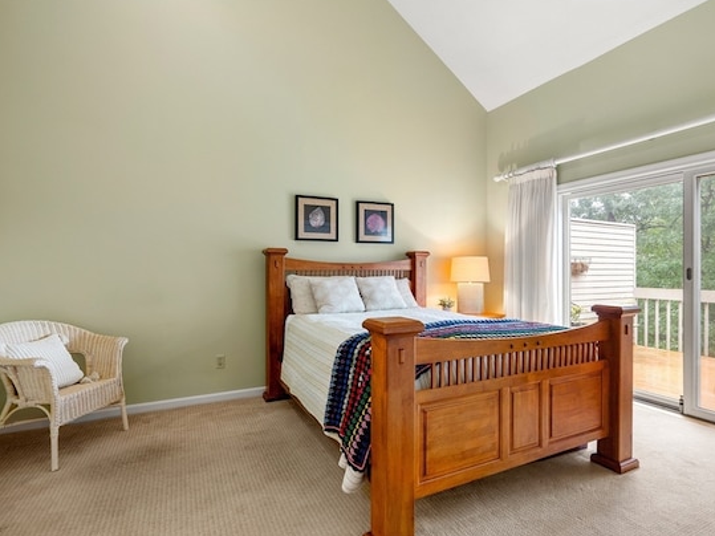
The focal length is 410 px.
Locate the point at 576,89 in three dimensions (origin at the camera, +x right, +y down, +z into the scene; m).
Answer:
(2.02, -1.64, 3.65)

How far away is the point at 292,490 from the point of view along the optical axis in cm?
207

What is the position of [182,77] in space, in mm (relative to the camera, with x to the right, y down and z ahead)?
(-1403, -1534, 3394)

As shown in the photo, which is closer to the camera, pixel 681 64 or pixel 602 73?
pixel 681 64

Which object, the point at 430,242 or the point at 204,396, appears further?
the point at 430,242

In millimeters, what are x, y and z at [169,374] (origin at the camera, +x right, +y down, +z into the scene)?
(-1502, 859, 3344)

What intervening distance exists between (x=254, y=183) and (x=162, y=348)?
1544 mm

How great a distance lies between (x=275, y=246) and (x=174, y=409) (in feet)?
5.10

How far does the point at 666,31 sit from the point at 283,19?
312 cm

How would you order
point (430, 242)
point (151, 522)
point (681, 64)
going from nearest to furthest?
point (151, 522), point (681, 64), point (430, 242)

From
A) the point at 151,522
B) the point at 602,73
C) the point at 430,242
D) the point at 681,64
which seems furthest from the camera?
the point at 430,242

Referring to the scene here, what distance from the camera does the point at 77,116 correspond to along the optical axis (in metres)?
3.11

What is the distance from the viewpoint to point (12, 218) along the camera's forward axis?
295 cm

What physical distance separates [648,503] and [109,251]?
3724mm

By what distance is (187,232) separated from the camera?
339 cm

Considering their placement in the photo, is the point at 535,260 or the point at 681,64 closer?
the point at 681,64

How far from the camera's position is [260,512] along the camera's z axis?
1887mm

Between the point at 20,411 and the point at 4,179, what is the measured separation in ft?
5.27

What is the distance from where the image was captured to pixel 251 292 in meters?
3.62

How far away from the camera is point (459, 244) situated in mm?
4580

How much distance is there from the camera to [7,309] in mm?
2942

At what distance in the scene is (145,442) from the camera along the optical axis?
2696mm

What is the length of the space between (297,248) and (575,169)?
2.69 m
